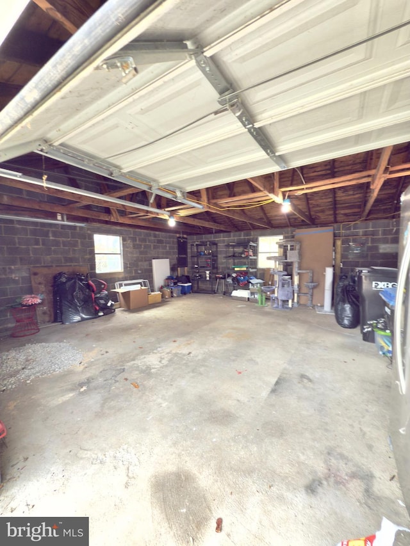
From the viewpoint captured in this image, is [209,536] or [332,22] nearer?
[332,22]

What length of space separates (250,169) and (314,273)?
4.84m

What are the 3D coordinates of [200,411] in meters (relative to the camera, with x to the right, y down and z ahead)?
(-0.04, 1.27, 1.92)

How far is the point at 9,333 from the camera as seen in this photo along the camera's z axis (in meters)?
4.23

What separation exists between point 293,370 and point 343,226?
560cm

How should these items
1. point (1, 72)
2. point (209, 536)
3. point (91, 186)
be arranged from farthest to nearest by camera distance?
point (91, 186) > point (1, 72) > point (209, 536)

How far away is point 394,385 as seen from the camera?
1415mm

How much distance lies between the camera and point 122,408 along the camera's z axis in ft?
6.48

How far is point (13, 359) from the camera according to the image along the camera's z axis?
118 inches

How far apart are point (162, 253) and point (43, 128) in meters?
6.76

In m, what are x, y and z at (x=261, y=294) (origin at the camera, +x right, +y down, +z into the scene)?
(1.72, 0.64, 6.35)

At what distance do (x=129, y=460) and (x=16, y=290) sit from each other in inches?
181

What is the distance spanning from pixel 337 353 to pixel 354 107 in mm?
2968

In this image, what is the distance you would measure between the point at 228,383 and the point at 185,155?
239cm

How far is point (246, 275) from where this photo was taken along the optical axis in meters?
7.79

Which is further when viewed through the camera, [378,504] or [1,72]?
[1,72]

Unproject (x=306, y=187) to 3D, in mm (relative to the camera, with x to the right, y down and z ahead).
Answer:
(1756, -1485, 3629)

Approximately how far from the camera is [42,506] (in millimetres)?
1187

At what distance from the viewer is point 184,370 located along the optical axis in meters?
2.63

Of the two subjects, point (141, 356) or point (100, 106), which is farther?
point (141, 356)

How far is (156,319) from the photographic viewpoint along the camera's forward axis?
4918 mm

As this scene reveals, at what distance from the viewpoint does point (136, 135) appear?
5.19ft

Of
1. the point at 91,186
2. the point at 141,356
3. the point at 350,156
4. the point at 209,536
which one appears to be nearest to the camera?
the point at 209,536
